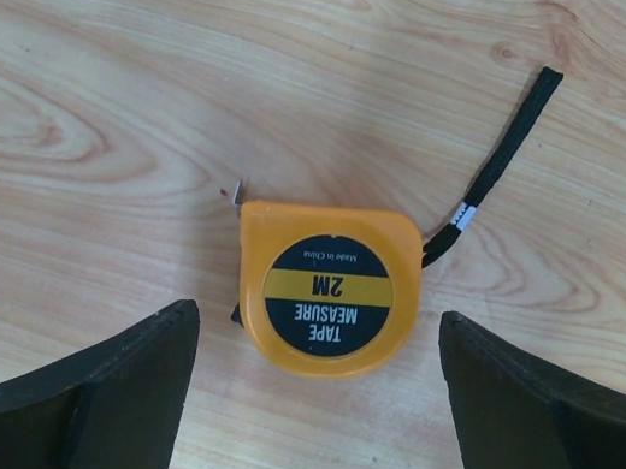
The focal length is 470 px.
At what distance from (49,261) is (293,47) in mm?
114

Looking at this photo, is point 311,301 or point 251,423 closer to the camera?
point 311,301

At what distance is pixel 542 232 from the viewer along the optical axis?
168 mm

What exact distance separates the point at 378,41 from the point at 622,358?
149mm

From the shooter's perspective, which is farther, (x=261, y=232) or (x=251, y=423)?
(x=251, y=423)

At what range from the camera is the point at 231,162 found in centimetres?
16.4

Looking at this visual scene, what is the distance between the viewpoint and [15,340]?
0.566 ft

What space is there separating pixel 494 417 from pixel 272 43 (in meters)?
0.13

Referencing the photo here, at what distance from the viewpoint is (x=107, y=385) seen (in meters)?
0.09

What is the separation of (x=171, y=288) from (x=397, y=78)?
0.11 metres

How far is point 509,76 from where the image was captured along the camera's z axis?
0.527 ft

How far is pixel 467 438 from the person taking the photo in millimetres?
114

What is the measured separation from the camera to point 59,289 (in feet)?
0.56

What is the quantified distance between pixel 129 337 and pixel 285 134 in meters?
0.09

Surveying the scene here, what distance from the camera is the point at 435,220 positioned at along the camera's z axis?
16.7 centimetres

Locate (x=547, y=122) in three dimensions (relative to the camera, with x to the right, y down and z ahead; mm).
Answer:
(81, -39, 163)

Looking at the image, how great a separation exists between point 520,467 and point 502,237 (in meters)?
0.10

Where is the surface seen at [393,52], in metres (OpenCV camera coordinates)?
(0.027, -0.061, 0.160)

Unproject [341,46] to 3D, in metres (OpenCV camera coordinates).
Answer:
(0.009, -0.063, 0.159)

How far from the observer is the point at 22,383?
0.267 ft
